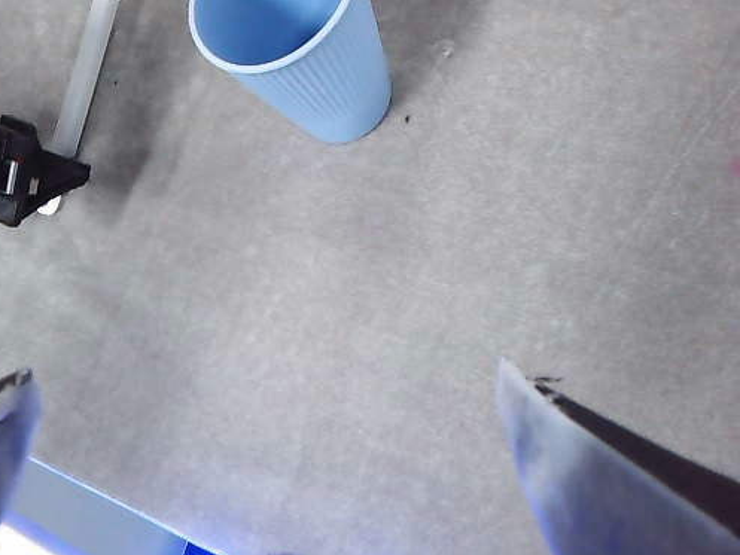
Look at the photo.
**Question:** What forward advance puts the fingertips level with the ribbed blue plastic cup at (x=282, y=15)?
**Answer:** That'd be 27.0 centimetres.

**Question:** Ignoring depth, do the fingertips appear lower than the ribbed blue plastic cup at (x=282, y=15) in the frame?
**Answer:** Yes.

